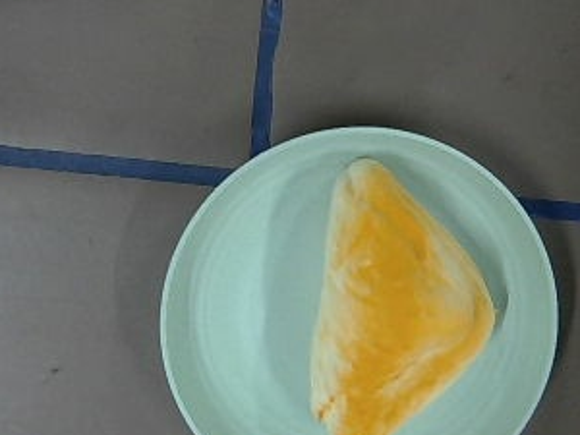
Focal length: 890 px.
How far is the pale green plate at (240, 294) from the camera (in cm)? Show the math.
Actual span ≈ 20.0 cm
Edge pixels: (161, 320), (555, 320)
Apparent span = 555 − 161 = 394 px
Distance from the camera = focal length × actual span / apparent span = 890 × 20.0 / 394 = 45.2 cm
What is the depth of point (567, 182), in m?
0.47
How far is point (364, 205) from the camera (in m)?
0.43
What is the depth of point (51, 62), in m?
0.45
